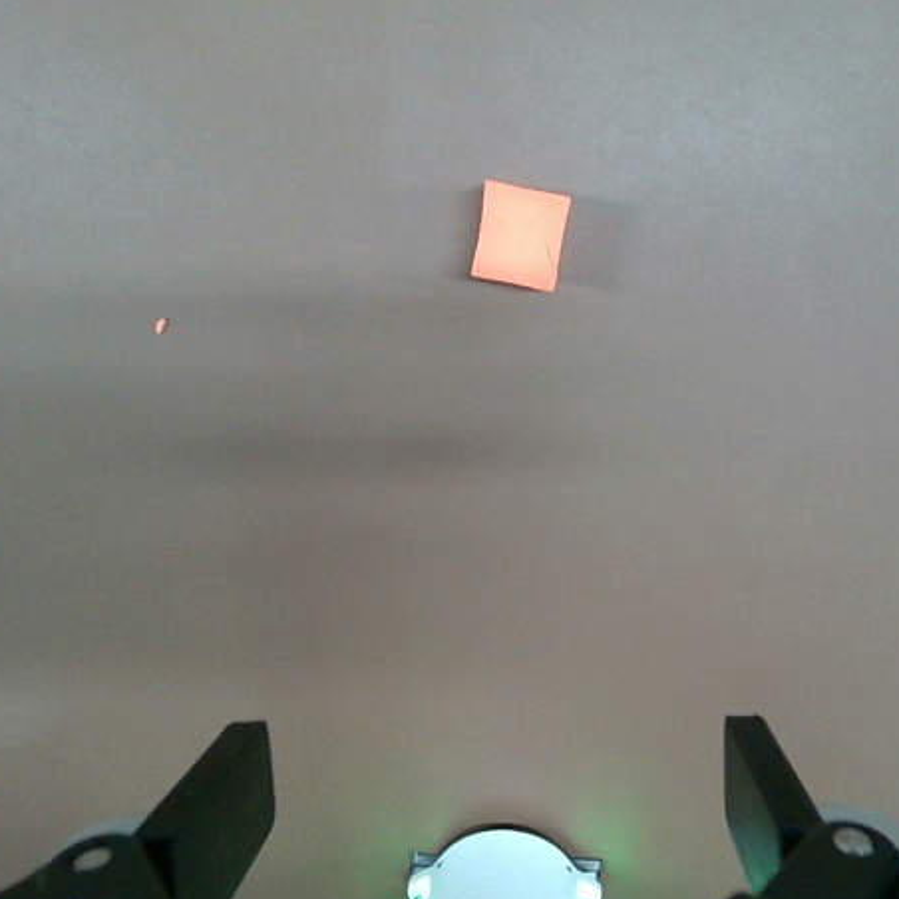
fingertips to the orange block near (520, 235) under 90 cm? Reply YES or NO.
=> YES
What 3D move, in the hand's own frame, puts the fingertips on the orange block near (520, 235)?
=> 0.7 cm to the left, 16.6 cm up and 40.8 cm forward
